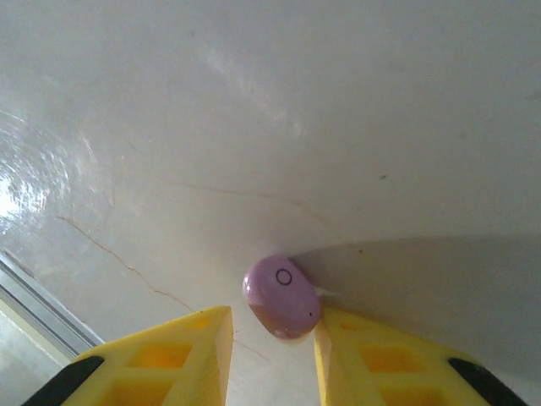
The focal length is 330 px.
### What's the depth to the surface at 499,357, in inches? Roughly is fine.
3 in

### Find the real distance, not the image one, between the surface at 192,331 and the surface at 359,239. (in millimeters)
43 mm

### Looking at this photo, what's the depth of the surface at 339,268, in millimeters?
82 mm

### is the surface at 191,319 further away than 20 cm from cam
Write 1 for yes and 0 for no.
0

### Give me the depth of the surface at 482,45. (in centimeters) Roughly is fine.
5 cm

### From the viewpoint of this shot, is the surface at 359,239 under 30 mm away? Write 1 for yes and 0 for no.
0

